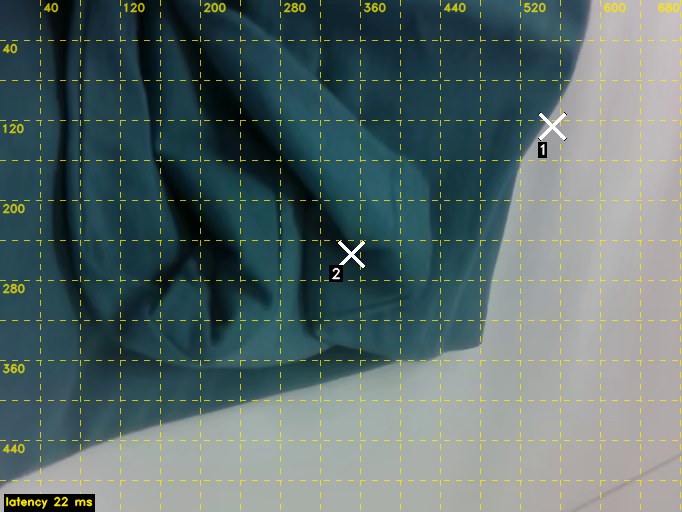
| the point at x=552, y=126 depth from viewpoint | 38 cm |
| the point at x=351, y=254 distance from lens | 25 cm |
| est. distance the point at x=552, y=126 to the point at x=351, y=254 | 20 cm |
